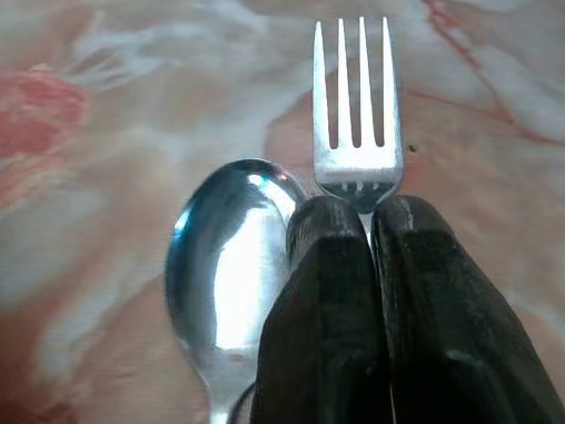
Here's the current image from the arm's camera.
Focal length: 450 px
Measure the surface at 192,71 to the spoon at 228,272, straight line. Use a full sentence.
A straight line from the surface at 192,71 to the spoon at 228,272 would be 96 millimeters long.
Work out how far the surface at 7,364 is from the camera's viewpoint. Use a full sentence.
From the viewpoint of this photo, the surface at 7,364 is 116 millimeters away.
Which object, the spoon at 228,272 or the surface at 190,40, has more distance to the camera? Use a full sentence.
Between the spoon at 228,272 and the surface at 190,40, the one lying at greater depth is the surface at 190,40.
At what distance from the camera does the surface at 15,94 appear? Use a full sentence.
The estimated depth of the surface at 15,94 from the camera is 165 millimeters.
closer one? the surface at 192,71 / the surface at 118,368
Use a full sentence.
Checking the surface at 192,71 against the surface at 118,368, the one with less depth is the surface at 118,368.
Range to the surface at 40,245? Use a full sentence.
Looking through the camera, the surface at 40,245 is about 133 millimeters away.
